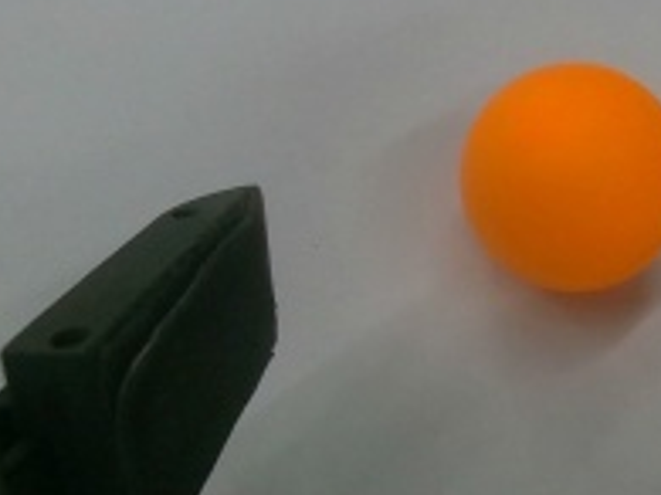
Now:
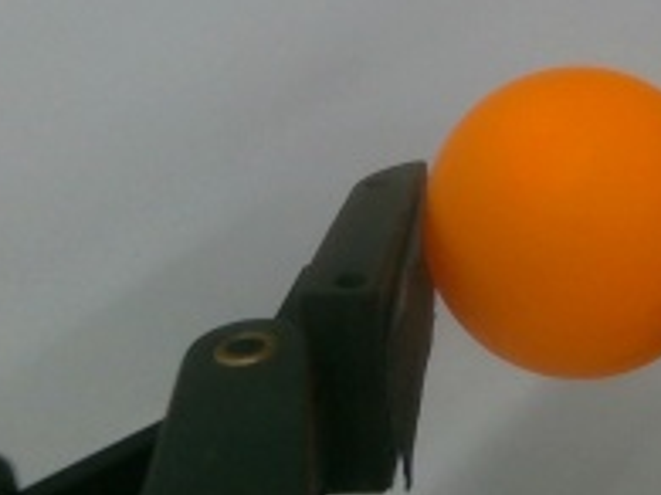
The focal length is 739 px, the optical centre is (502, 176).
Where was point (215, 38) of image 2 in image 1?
out of view
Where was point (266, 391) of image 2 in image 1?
on the gripper
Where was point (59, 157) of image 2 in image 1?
out of view
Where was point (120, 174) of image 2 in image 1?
out of view
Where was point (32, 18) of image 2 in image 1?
out of view
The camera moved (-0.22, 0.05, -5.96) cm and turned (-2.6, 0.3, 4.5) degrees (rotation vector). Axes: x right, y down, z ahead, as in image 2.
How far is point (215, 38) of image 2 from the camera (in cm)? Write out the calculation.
Same point in image 1: out of view, so can't triangulate
Depth by eye ≈ 22.8 cm
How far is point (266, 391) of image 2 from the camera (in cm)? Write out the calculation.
Same point in image 1: it moves with the camera, so can't triangulate
Depth by eye ≈ 6.2 cm
